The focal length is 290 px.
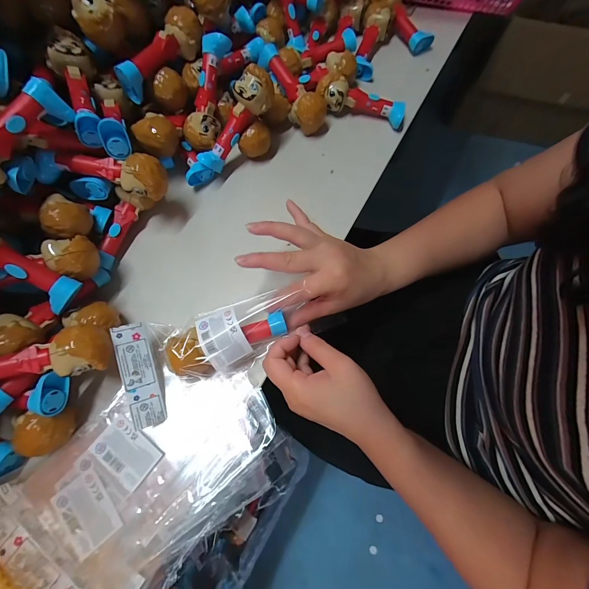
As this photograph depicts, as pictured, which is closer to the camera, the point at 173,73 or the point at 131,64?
the point at 131,64

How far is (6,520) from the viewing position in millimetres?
250

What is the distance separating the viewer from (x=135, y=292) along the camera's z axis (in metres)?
0.33

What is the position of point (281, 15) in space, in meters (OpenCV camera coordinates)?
(-0.019, -0.412, 0.423)

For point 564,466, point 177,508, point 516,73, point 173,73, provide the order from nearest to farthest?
point 564,466 < point 177,508 < point 173,73 < point 516,73

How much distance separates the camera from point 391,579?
85.4 centimetres

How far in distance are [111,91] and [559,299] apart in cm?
48.8

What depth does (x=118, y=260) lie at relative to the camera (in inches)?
13.36

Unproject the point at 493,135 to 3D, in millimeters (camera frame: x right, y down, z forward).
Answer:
(919, -737, 1321)

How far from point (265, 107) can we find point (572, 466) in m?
0.44

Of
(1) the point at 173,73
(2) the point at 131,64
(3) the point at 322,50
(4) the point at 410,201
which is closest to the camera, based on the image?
(2) the point at 131,64

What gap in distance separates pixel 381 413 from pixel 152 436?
8.58 inches

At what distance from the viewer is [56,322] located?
11.07 inches

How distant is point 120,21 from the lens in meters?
0.30

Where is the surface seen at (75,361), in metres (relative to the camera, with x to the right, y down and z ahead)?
(-0.186, 0.057, 0.243)

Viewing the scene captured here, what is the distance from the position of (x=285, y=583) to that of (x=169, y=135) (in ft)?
3.80

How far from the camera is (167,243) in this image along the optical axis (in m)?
0.35

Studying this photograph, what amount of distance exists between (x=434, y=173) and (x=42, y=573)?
175.0cm

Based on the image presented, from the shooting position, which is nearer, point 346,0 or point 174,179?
point 174,179

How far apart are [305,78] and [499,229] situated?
33.6 cm

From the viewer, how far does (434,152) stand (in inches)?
54.27

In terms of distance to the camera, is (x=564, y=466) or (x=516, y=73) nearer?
(x=564, y=466)

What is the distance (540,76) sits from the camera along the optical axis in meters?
1.16
